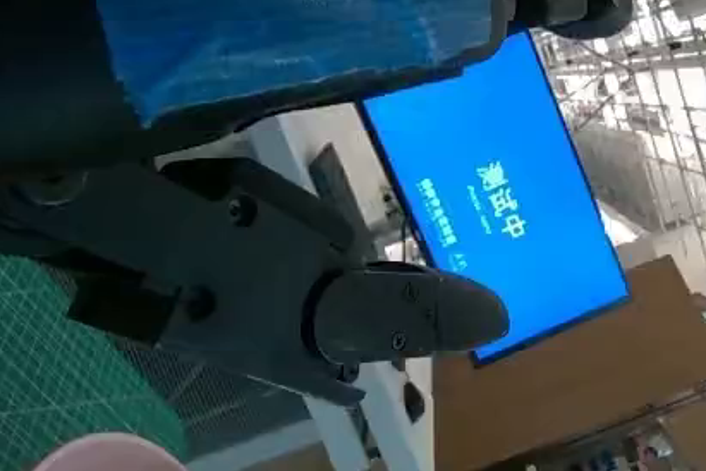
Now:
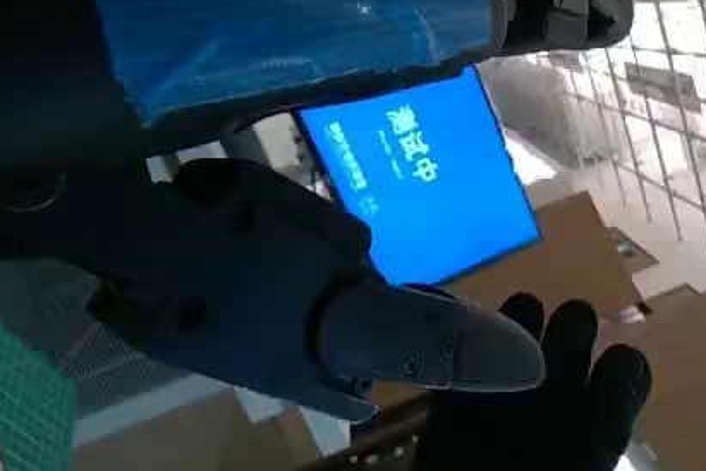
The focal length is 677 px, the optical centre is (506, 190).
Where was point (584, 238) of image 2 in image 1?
[673, 302]
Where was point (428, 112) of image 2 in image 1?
[515, 169]
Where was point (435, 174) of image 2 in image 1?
[523, 231]
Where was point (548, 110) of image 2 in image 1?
[629, 174]
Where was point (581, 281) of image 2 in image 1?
[668, 347]
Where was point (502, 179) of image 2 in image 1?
[591, 238]
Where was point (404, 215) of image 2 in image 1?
[492, 272]
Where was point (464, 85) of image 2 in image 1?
[553, 141]
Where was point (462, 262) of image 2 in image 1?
[550, 320]
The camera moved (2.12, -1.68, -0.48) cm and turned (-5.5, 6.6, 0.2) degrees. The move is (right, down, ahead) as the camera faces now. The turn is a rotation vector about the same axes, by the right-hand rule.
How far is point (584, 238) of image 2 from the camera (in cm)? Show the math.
Match in image 1: (673, 302)
Lens distortion: small
With the camera's turn undone = (673, 302) rotated by (5.5, -6.6, -0.2) degrees = (591, 234)
Parallax in x = 591 - 584 = 7 px, too small to triangulate
Estimated depth ≈ 388.0 cm
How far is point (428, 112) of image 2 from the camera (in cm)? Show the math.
Match in image 1: (515, 169)
Lens distortion: small
With the camera's turn undone = (515, 169) rotated by (5.5, -6.6, -0.2) degrees = (436, 103)
Parallax in y = 103 - 112 = -9 px, too small to triangulate
Estimated depth ≈ 127.3 cm
